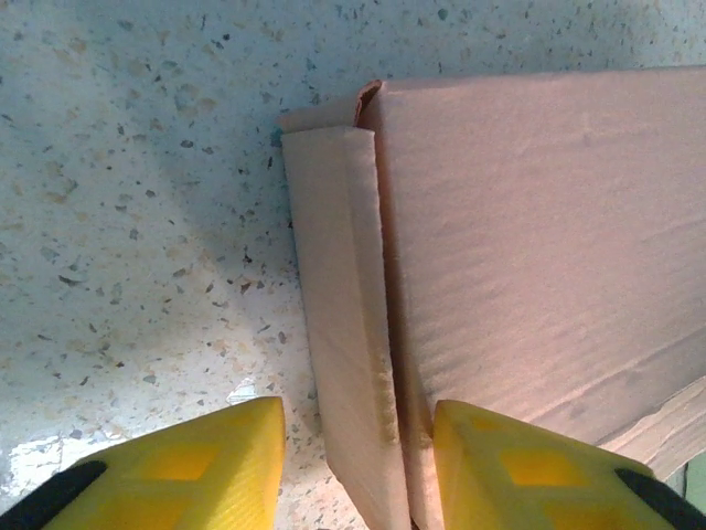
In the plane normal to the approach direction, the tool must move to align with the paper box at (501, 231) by 3.1 cm right and 3.6 cm up.
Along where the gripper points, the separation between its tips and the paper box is 2.1 cm.
